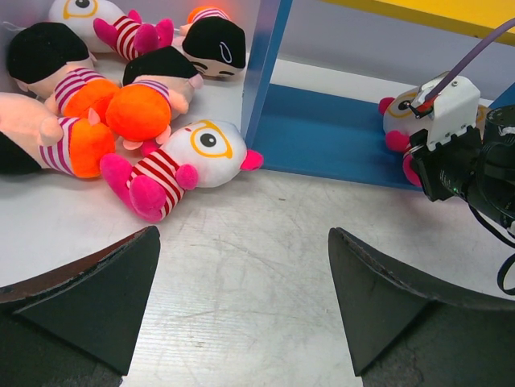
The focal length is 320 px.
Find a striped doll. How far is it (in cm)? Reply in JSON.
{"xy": [131, 38], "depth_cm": 51.0}
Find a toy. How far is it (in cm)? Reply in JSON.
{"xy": [204, 153], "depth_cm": 39.4}
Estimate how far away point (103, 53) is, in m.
0.56
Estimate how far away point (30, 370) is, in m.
0.07
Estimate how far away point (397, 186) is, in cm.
53.7
